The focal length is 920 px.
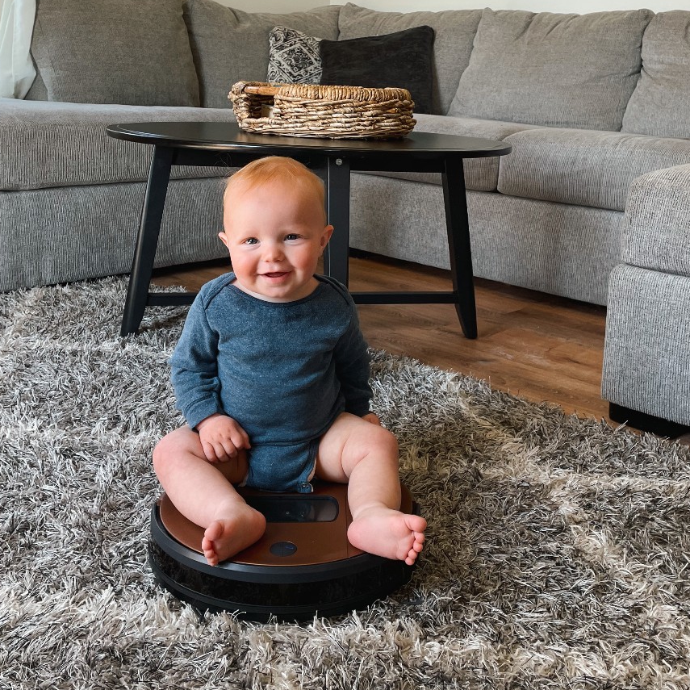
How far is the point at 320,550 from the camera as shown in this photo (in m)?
1.04

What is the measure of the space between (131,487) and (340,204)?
0.78m

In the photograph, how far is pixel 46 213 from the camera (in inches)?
95.1

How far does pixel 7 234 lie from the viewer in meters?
2.35

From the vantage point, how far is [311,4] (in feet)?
14.0

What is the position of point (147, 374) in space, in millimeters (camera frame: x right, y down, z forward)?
(-390, 58, 1822)

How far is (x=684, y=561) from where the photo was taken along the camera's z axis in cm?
118

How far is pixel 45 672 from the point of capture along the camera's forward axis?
93 cm

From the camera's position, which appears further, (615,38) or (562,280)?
(615,38)

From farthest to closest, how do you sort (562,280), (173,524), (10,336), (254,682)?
(562,280) > (10,336) > (173,524) > (254,682)

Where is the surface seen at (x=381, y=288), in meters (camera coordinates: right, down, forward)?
(0.11, -0.17, 2.70)

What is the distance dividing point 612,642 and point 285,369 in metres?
0.51

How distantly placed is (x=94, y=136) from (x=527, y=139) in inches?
46.9

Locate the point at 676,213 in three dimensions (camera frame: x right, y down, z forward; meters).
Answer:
(0.57, -0.23, 1.58)

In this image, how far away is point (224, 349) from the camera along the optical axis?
1.20m

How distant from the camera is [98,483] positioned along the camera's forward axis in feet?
4.44

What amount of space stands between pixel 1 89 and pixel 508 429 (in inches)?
90.5

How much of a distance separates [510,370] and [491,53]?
1693mm

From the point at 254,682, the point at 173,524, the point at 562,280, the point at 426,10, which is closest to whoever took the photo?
the point at 254,682

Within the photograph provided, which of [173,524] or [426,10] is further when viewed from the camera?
[426,10]

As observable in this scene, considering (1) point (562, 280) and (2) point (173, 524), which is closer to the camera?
(2) point (173, 524)

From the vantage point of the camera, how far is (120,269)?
262 cm

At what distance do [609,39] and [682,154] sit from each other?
2.86 ft
